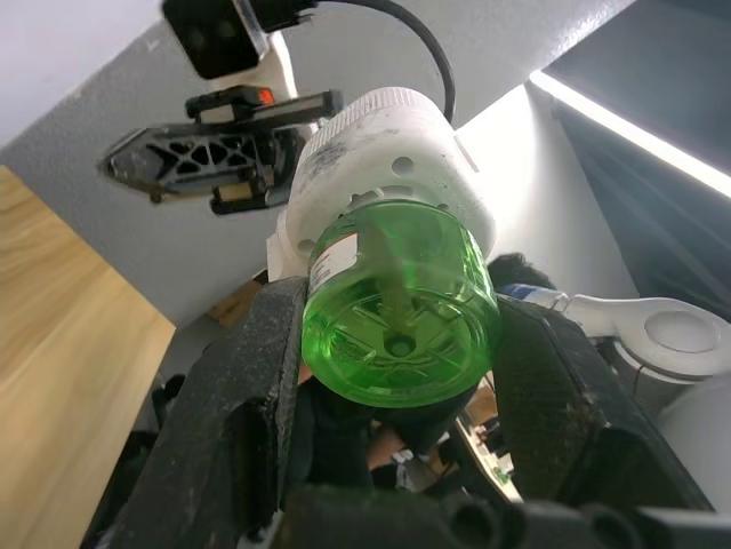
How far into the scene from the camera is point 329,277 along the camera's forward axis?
0.09 m

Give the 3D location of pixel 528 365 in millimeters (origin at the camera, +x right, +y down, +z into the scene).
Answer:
(30, 17, 80)

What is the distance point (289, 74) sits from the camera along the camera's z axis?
9.02 inches

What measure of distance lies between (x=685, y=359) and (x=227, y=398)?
0.29m

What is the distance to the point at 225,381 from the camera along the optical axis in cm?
6.4

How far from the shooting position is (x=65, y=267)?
18.41 inches

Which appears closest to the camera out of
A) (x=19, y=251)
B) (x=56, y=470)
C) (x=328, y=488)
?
(x=328, y=488)

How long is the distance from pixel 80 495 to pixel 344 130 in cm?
32.8

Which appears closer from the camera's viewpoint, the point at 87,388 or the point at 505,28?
the point at 87,388

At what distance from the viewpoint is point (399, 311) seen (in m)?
0.09

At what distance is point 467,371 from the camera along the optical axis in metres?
0.10

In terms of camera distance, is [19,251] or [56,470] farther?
[19,251]

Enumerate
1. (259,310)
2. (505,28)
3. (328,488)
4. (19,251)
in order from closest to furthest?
(328,488), (259,310), (19,251), (505,28)

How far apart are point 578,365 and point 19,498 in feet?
1.14

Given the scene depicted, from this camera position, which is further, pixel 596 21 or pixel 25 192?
pixel 596 21

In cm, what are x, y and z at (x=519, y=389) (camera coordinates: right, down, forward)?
(3.0, 2.2, 8.3)

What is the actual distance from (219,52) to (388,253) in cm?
16.5

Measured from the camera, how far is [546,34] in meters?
0.74

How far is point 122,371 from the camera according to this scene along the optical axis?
43.0cm

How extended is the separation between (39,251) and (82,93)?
0.29m

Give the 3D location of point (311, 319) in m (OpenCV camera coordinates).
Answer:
(-0.010, 0.010, 0.094)

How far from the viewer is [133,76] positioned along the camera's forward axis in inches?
24.21
